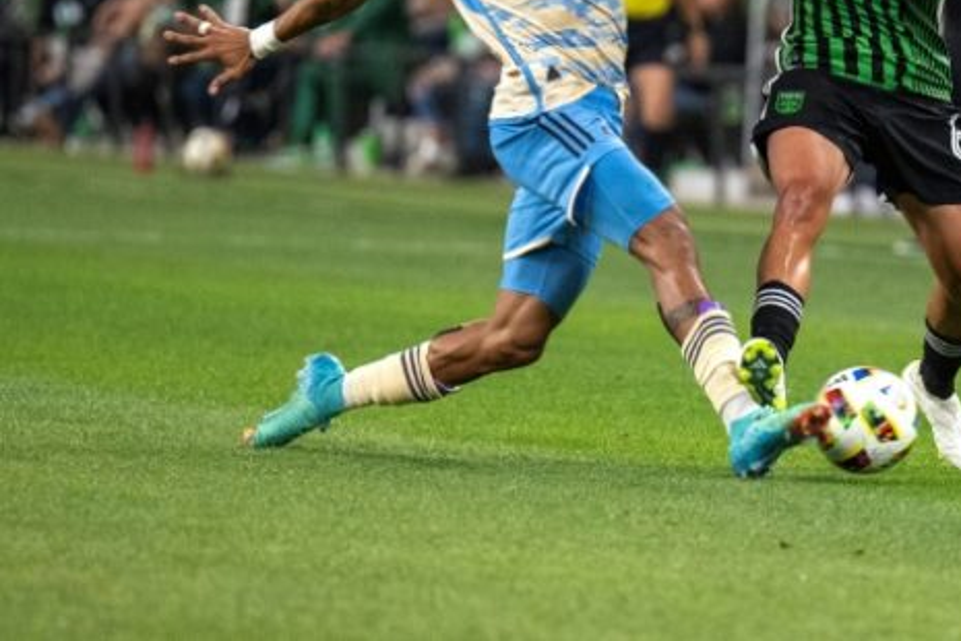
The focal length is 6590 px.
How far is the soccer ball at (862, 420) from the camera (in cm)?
1746.9
